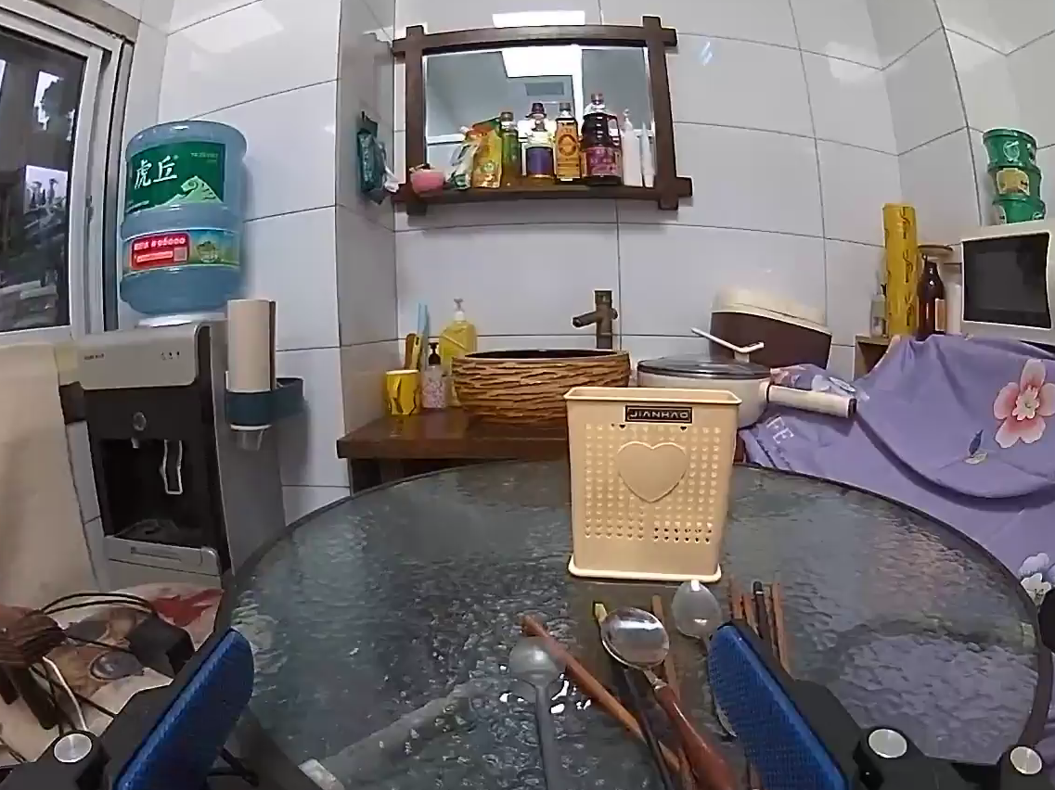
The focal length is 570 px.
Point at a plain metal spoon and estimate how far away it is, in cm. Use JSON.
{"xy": [695, 607], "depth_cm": 37.9}
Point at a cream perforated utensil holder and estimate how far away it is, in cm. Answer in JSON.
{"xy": [653, 482], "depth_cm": 44.3}
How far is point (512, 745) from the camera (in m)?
0.279
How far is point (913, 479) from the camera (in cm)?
77.6
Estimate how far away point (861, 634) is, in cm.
34.2
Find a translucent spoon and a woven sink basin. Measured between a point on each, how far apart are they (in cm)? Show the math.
Translucent spoon: at (533, 666), depth ≈ 34.2 cm
Woven sink basin: at (540, 388), depth ≈ 106.3 cm
Difference in the image plane ≈ 28.1 cm
Depth difference = 106.3 - 34.2 = 72.1 cm
Straight-line distance = √(difference in the image plane² + depth difference²) = √(28.1² + 72.1²) = 77.4 cm
